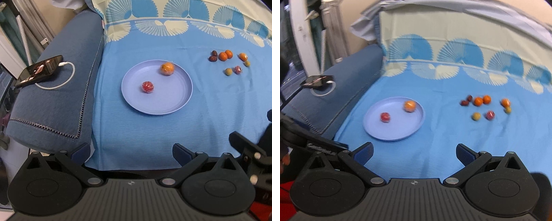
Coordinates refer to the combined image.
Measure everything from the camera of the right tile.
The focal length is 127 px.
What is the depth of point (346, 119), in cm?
41.8
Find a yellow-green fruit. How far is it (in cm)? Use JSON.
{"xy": [476, 116], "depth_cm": 38.3}
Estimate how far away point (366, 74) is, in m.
0.557
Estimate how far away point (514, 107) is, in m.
0.411
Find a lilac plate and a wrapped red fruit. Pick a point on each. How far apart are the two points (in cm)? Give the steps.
Lilac plate: pixel (416, 122), depth: about 40.0 cm
Wrapped red fruit: pixel (385, 116), depth: about 39.9 cm
Difference in the image plane: about 9.9 cm
Depth difference = 40.0 - 39.9 = 0.1 cm
Total distance = sqrt(difference in the image plane^2 + depth difference^2) = sqrt(9.9^2 + 0.1^2) = 9.9 cm
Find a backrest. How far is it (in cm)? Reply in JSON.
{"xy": [450, 34], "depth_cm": 58.5}
